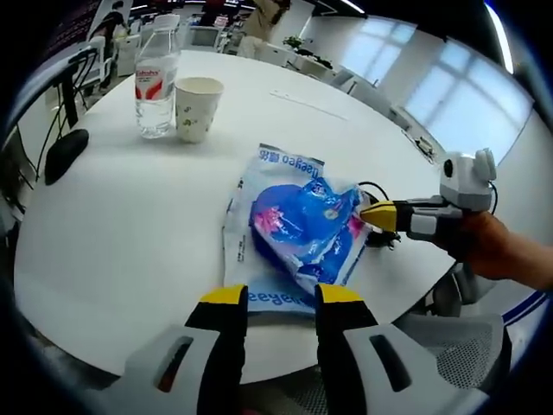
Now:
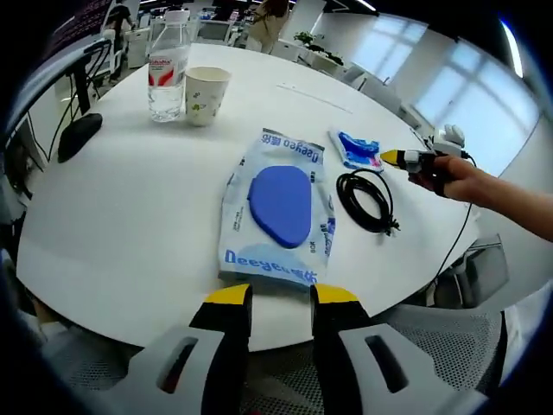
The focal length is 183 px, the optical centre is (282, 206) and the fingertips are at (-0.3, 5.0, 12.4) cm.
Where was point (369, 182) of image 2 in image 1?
[371, 196]
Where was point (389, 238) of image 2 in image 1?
[391, 251]
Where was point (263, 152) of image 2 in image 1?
[262, 171]
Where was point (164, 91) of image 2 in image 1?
[153, 104]
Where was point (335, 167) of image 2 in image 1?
[336, 182]
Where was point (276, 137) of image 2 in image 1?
[274, 152]
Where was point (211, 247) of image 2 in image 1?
[214, 279]
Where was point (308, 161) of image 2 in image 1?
[308, 177]
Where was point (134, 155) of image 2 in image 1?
[123, 177]
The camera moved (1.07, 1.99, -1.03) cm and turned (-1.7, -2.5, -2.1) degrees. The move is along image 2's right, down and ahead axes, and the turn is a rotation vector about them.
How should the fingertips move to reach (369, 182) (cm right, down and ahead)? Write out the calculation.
Same point in image 1: (371, 196)
Lens distortion: too large to triangulate
Depth by eye ≈ 29.7 cm
Right of the camera ≈ 15.5 cm
Down from the camera ≈ -4.2 cm
Offset = (right, down, depth) − fingertips = (15.5, -4.2, 29.7) − (-0.3, 5.0, 12.4) = (15.8, -9.2, 17.3) cm
Between the fingers? no
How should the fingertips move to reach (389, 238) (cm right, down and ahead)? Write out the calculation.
Same point in image 1: (391, 251)
Lens distortion: too large to triangulate
Depth by eye ≈ 25.2 cm
Right of the camera ≈ 17.0 cm
Down from the camera ≈ 5.0 cm
Offset = (right, down, depth) − fingertips = (17.0, 5.0, 25.2) − (-0.3, 5.0, 12.4) = (17.3, 0.0, 12.8) cm
Between the fingers? no
